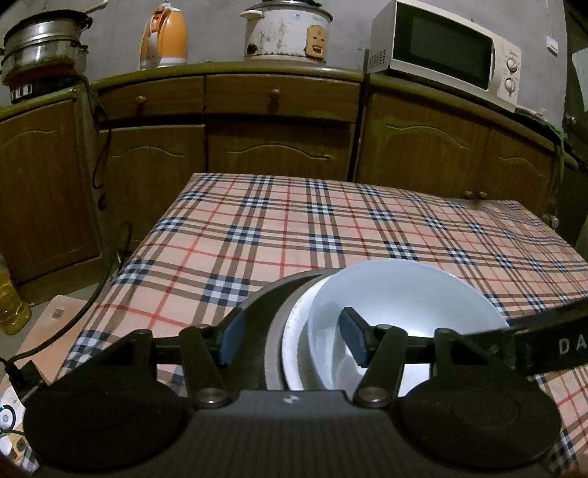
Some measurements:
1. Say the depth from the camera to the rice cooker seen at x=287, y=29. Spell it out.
Twenty-two inches
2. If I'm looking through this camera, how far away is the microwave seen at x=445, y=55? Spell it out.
Twenty-one inches
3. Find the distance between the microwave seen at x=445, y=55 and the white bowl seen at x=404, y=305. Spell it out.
Thirty inches
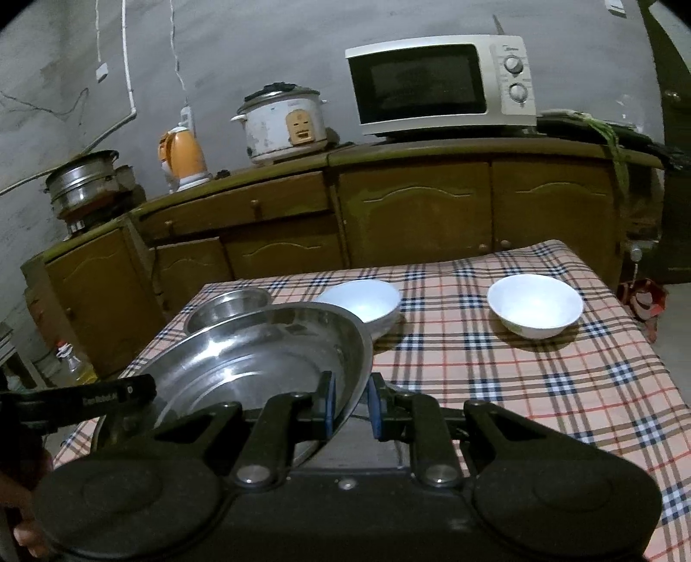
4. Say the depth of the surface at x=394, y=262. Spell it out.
Thirty-two inches
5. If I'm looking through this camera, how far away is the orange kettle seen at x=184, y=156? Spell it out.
Thirty-six inches
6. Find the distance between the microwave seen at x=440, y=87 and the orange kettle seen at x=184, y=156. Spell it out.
Thirty-three inches
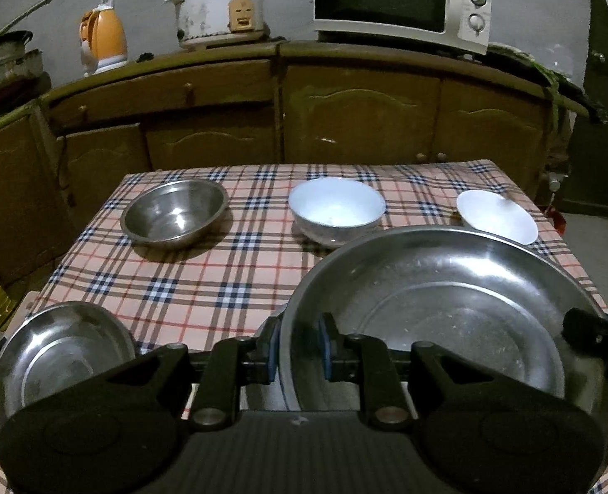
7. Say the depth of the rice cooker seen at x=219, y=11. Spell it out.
Twenty-five inches
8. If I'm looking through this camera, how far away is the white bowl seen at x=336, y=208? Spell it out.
Eighteen inches
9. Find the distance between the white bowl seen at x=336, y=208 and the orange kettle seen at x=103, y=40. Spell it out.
Thirty-five inches
